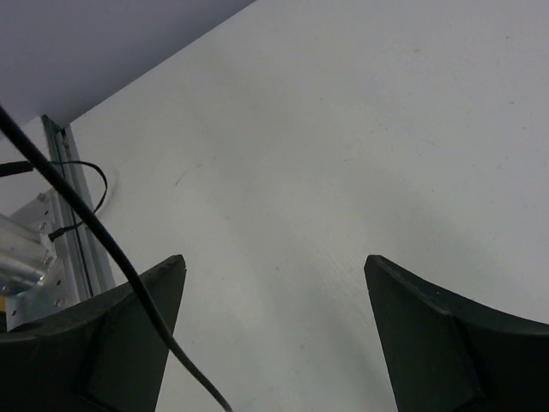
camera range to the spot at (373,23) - 46 cm
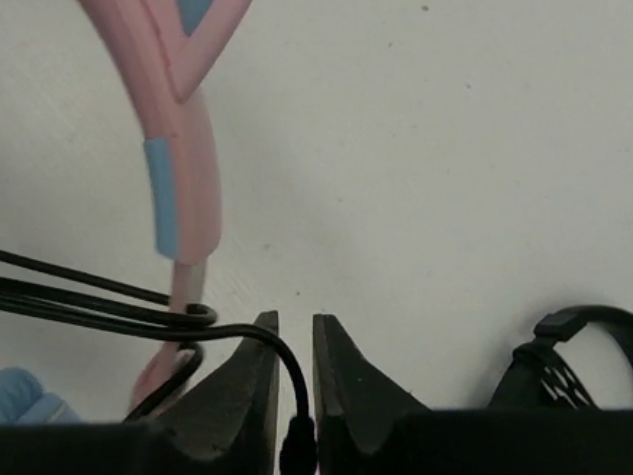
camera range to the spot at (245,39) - 40 cm
